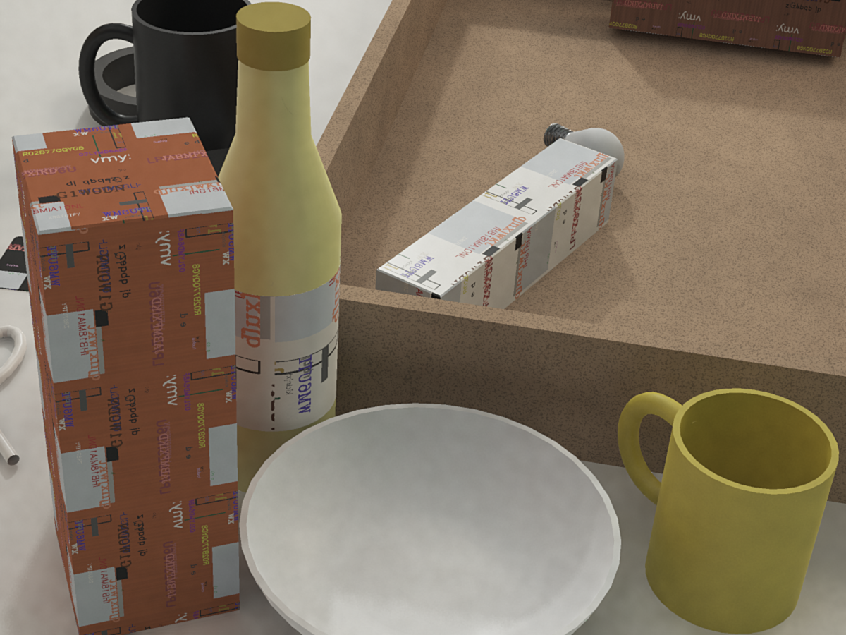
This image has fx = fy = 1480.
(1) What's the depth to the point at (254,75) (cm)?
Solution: about 59.6 cm
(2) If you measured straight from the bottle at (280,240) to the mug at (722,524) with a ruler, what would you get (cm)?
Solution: about 22.0 cm
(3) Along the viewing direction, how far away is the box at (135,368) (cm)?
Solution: about 55.0 cm
